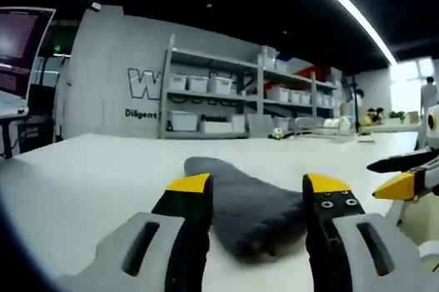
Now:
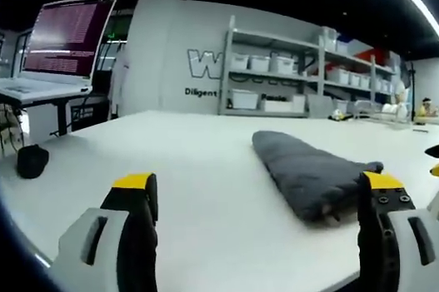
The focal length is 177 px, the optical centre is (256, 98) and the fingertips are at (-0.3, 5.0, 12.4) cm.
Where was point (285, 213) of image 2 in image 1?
[215, 250]
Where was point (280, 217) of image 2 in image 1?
[210, 255]
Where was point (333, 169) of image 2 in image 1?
[262, 200]
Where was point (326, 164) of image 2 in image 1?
[254, 194]
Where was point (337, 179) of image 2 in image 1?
[265, 213]
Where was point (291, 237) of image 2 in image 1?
[224, 274]
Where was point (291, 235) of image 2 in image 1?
[224, 272]
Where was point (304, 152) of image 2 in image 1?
[233, 181]
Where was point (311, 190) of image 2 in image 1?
[237, 226]
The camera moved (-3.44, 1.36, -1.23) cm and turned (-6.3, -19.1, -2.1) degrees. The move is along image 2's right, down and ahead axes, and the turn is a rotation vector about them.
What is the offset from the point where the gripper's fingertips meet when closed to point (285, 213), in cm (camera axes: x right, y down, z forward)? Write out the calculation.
Match in image 1: (215, 250)
Lens distortion: too large to triangulate
Estimated depth ≈ 18.1 cm
Right of the camera ≈ 3.5 cm
Down from the camera ≈ 14.1 cm
From the fingertips = (right, down, depth) − fingertips = (3.5, 14.1, 18.1) − (-0.3, 5.0, 12.4) = (3.8, 9.1, 5.7) cm
Between the fingers? no
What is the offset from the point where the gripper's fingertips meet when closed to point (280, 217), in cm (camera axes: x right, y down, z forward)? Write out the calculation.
Match in image 1: (210, 255)
Lens distortion: too large to triangulate
Estimated depth ≈ 17.1 cm
Right of the camera ≈ 2.7 cm
Down from the camera ≈ 13.9 cm
From the fingertips = (right, down, depth) − fingertips = (2.7, 13.9, 17.1) − (-0.3, 5.0, 12.4) = (3.0, 8.9, 4.7) cm
Between the fingers? no
